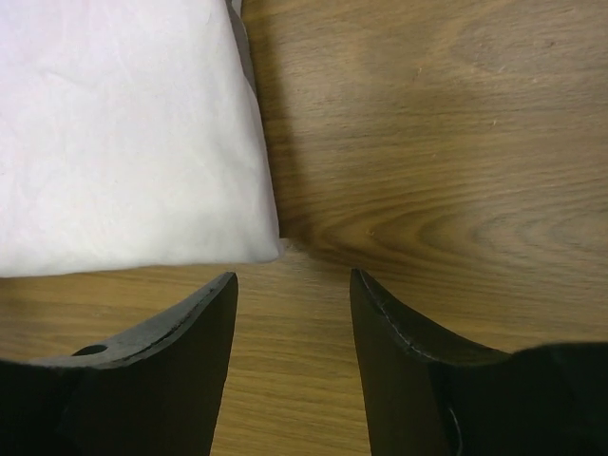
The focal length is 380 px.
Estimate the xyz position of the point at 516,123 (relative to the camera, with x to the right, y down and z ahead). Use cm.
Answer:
(7.4, -3.8, 13.0)

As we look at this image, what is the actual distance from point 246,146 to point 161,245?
0.059 meters

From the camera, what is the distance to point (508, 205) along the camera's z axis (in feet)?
0.456

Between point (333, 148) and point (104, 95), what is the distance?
0.101 meters

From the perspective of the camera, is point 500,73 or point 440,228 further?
point 440,228

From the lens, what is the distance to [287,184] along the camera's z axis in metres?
0.165

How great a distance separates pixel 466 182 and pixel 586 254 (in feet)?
0.163

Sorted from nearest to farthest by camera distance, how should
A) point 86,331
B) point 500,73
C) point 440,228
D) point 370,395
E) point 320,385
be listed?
point 370,395, point 500,73, point 440,228, point 320,385, point 86,331

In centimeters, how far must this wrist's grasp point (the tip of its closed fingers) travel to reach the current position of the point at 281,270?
3.1

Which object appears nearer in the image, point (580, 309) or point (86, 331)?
point (580, 309)

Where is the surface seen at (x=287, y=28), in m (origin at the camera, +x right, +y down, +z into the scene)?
(-0.007, -0.079, 0.145)

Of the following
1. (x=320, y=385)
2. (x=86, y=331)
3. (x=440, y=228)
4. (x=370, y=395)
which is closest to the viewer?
(x=370, y=395)

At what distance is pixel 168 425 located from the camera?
74 mm

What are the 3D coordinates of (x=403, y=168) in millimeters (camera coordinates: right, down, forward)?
(38, -24, 147)

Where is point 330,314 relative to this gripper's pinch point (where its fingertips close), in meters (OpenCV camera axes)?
(0.017, 0.021, 0.029)

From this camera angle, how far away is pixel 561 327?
146 millimetres

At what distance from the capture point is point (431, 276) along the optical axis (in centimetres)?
15.7

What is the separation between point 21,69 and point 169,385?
0.560ft

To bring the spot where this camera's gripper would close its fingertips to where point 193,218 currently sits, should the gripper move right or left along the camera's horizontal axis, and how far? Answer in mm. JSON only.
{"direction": "left", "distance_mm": 41}

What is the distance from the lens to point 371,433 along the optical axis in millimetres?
100

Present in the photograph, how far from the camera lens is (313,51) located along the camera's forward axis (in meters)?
0.145

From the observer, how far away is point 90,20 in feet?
0.498

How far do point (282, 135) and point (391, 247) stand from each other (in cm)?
6.6

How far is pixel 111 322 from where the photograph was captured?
230 mm

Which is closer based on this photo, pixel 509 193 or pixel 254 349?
pixel 509 193

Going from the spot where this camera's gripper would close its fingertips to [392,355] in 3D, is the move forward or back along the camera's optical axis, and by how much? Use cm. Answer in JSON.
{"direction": "back", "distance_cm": 7.5}

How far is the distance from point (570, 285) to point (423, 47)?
104 mm
